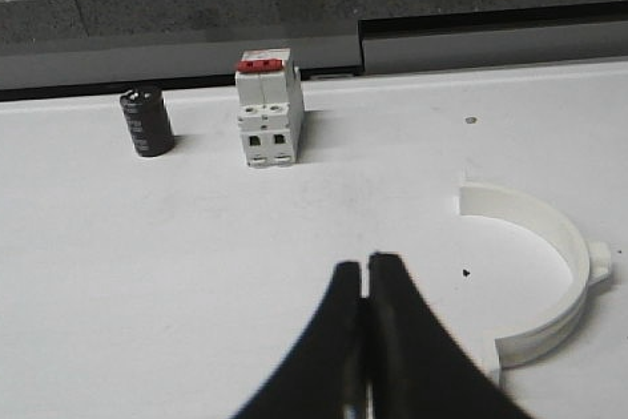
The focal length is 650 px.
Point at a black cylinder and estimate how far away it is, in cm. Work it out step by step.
Pixel: (143, 104)
Edges: (137, 88), (159, 154)
Size in the image = √((159 − 137)² + (154 − 88)²) = 70 px
True size ≈ 5.2 cm
Depth = focal length × true size ÷ size in the image = 650 × 5.2 ÷ 70 = 48.3 cm
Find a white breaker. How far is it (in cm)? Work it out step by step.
Pixel: (266, 75)
Edges: (266, 49), (274, 163)
Size in the image = √((274 − 266)² + (163 − 49)²) = 114 px
True size ≈ 8.3 cm
Depth = focal length × true size ÷ size in the image = 650 × 8.3 ÷ 114 = 47.3 cm
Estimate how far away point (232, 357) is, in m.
0.33
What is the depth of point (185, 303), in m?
0.36
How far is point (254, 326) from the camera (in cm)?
34.0
